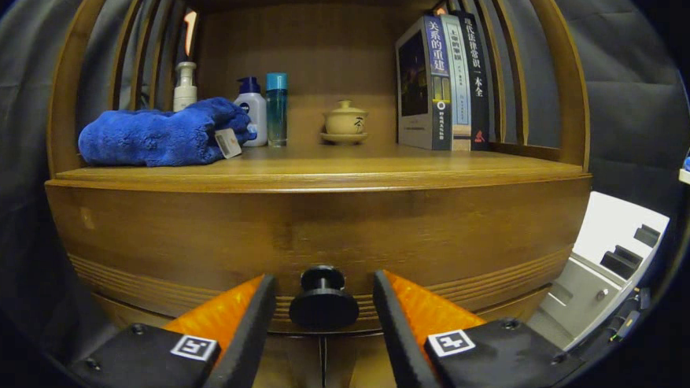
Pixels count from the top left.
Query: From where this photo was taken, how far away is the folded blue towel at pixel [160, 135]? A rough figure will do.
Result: The folded blue towel at pixel [160, 135] sits about 17 centimeters away.
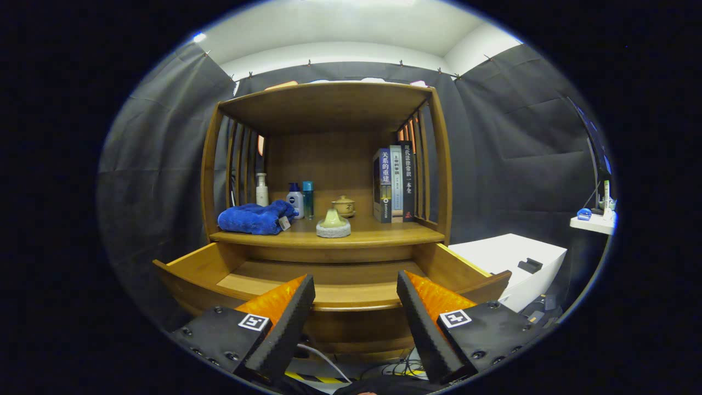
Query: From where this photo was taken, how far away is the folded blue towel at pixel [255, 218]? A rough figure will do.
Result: The folded blue towel at pixel [255, 218] sits about 36 centimeters away.
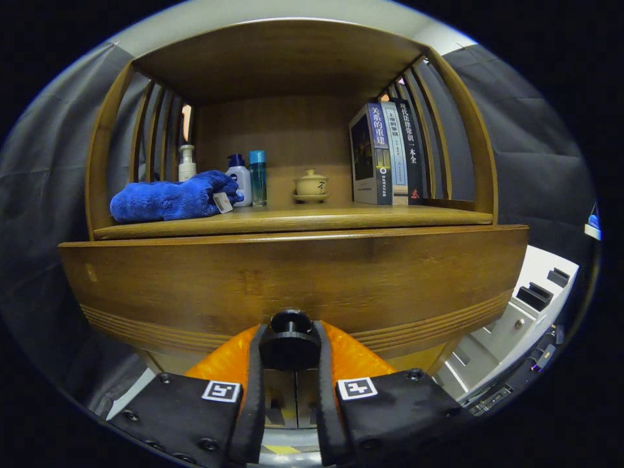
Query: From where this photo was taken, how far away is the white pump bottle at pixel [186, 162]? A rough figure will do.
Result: The white pump bottle at pixel [186, 162] sits about 41 centimeters away.
